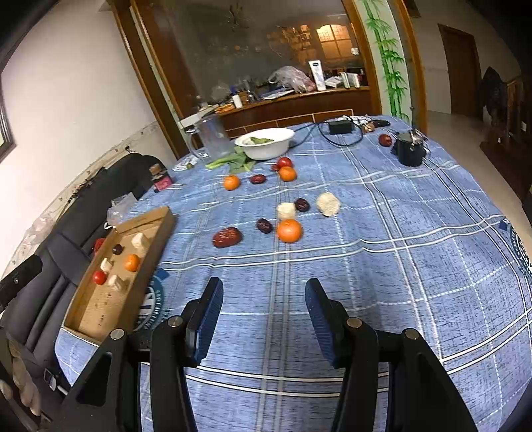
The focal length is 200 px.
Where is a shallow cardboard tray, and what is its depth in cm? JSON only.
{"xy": [100, 319], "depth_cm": 25.6}
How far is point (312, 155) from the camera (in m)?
0.444
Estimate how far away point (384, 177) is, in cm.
30.8
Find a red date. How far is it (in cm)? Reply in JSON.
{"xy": [227, 237], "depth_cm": 29.3}
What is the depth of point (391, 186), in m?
0.288
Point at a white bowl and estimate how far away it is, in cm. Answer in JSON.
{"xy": [266, 145], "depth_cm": 43.4}
